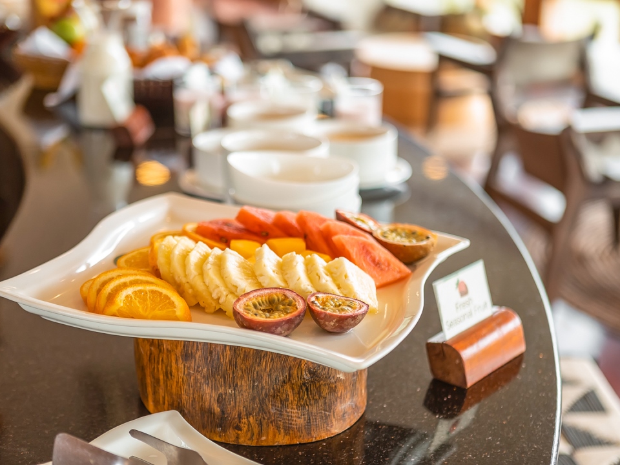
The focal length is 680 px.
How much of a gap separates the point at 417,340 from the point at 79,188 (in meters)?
0.83

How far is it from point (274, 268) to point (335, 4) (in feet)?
22.1

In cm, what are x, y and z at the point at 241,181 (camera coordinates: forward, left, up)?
(103, 10, 8)

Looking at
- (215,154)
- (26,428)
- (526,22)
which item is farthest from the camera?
(526,22)

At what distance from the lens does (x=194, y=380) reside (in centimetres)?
73

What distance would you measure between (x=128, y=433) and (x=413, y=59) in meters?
4.58

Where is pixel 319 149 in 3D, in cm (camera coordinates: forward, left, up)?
(116, -2, 14)

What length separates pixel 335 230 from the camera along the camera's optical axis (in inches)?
32.5

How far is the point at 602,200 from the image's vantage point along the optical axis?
2.43 m

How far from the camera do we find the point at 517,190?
148 inches

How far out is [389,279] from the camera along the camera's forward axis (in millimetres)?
792

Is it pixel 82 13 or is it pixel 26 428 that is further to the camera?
pixel 82 13

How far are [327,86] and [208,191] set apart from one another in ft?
2.55

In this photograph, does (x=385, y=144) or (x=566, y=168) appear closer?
(x=385, y=144)

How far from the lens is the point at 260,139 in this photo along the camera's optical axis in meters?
1.22

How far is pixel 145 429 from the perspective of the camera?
0.66 m

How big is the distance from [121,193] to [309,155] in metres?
0.49

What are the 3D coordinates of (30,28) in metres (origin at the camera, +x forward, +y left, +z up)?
(3.01, 1.24, 0.91)

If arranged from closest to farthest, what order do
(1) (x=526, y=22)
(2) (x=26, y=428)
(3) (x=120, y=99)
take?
(2) (x=26, y=428) → (3) (x=120, y=99) → (1) (x=526, y=22)

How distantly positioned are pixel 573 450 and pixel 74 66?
1.66 m

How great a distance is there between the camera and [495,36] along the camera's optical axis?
3715 mm

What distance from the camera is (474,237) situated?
1.24 metres

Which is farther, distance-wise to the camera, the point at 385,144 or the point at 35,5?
the point at 35,5
